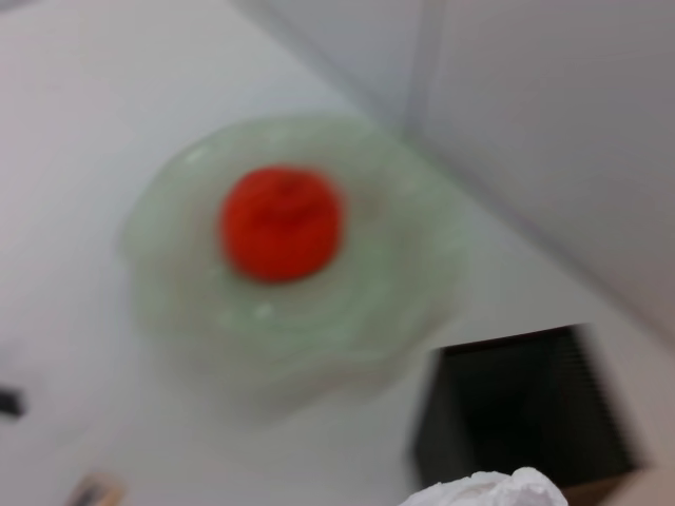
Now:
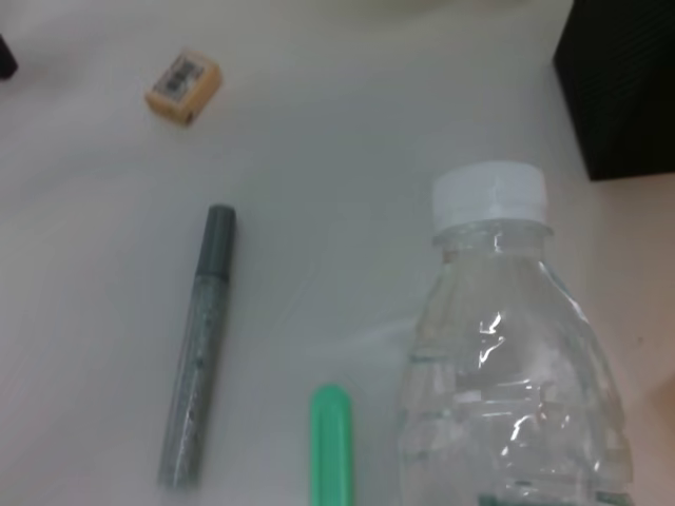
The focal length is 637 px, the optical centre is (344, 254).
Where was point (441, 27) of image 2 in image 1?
[320, 419]
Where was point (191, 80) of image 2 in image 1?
[96, 501]
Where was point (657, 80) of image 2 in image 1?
out of view
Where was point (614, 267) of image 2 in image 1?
out of view
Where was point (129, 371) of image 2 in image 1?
out of view
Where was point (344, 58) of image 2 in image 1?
[237, 456]
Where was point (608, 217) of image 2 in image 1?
out of view
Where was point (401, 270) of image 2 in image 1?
out of view
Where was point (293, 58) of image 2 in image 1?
[192, 459]
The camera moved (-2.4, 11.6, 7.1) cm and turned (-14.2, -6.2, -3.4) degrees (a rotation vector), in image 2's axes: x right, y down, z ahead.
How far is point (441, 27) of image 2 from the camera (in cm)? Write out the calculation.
In image 1: (320, 419)
Lens distortion: small
Corrected for the turn = (320, 419) rotated by (14.2, 6.2, 3.4) degrees = (384, 258)
Parallax in y = 258 − 27 = 231 px
Pixels from centre = 258 − 254 = 4 px
Depth = (focal length × move down − pixels from centre × move ahead) ÷ parallax = (637 × 11.6 − 4 × 7.1) ÷ 231 = (7389.2 − 28.4) ÷ 231 = 7360.8 ÷ 231 = 31.9 cm
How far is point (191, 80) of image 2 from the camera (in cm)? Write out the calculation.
In image 1: (96, 501)
Lens distortion: small
Corrected for the turn = (96, 501) rotated by (14.2, 6.2, 3.4) degrees = (176, 315)
Parallax in y = 315 − 80 = 235 px
Pixels from centre = 315 − 254 = 61 px
Depth = (focal length × move down − pixels from centre × move ahead) ÷ parallax = (637 × 11.6 − 61 × 7.1) ÷ 235 = (7389.2 − 433.1) ÷ 235 = 6956.1 ÷ 235 = 29.6 cm
